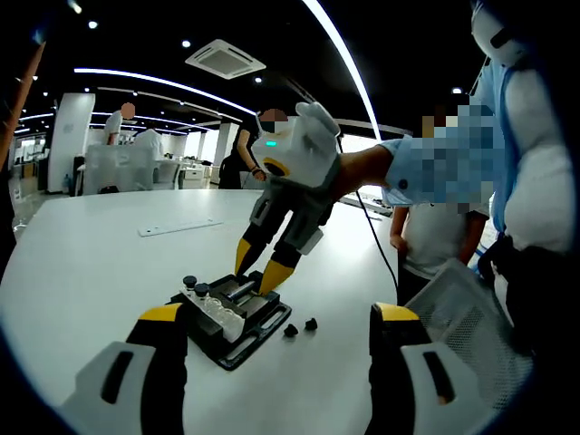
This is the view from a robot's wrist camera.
The camera's distance to the point at x=225, y=196 comes out to 1.12 m.
Of the point at x=172, y=182 and the point at x=200, y=143, nearest the camera position is the point at x=172, y=182.
The point at x=227, y=73 is more remote from the camera than the point at x=328, y=246 by 1.67 m.
The z-distance from the camera to the point at x=144, y=240 is 0.39 m.
From where the picture was taken, the point at x=350, y=90 is about 3.18 m away.
